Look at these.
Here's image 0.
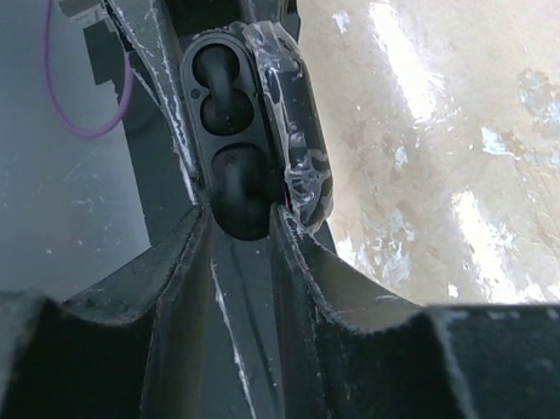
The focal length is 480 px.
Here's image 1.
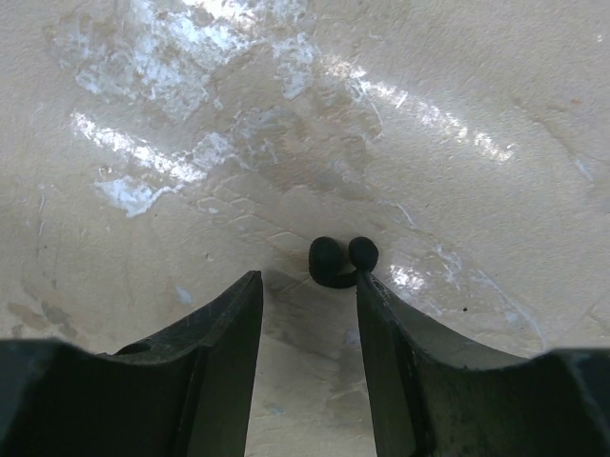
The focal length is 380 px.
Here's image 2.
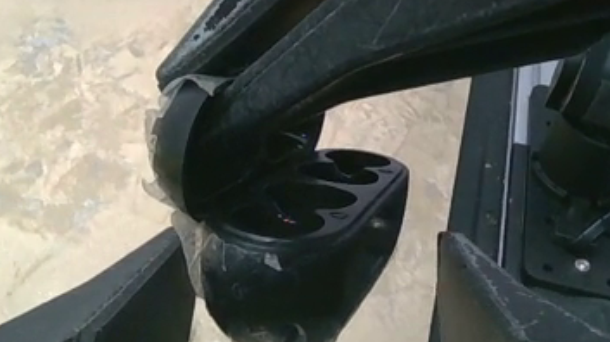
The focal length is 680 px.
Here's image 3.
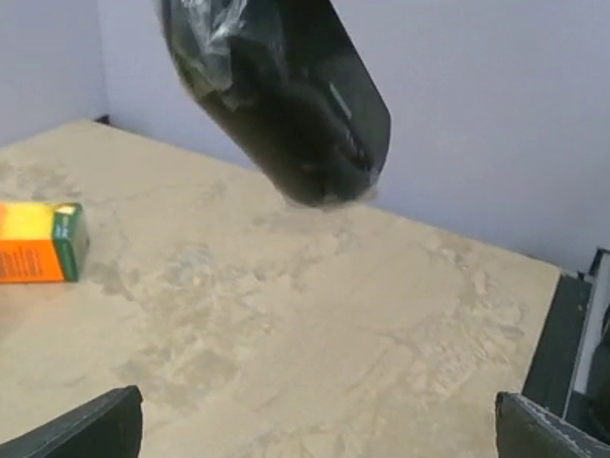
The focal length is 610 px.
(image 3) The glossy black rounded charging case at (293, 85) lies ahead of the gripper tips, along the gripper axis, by 2 cm.
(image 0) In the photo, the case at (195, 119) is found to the left of the gripper.
